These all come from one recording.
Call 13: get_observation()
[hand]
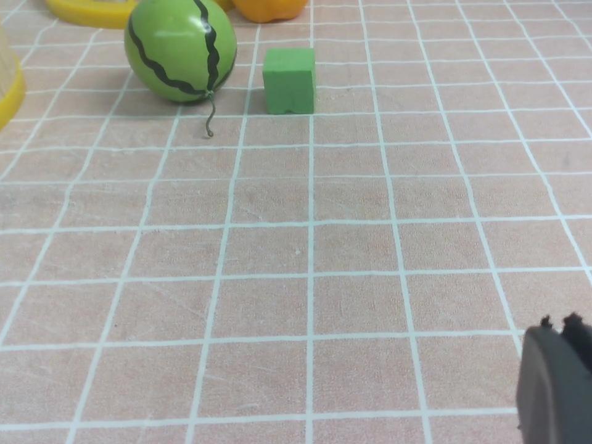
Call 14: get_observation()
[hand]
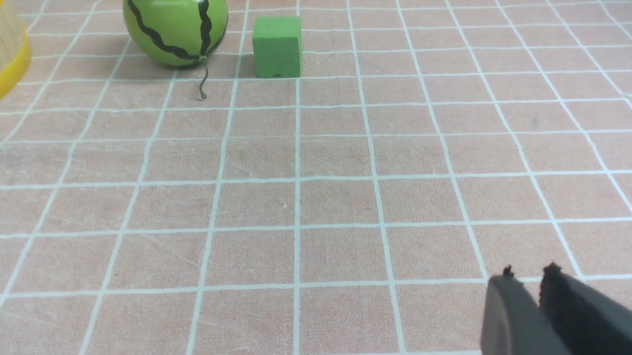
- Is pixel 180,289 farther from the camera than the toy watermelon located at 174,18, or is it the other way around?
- I think the toy watermelon located at 174,18.
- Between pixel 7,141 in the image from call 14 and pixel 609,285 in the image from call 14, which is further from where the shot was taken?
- Pixel 7,141 in the image from call 14 is further.
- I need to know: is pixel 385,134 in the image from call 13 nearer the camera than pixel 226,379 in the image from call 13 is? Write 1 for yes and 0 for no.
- 0
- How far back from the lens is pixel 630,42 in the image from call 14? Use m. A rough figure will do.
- Close to 0.45 m.
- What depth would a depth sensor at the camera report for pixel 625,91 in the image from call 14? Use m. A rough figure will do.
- I'd estimate 0.39 m.
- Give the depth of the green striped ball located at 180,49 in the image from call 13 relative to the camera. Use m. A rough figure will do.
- About 0.39 m.
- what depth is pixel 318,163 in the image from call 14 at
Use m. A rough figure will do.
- Looks like 0.34 m.
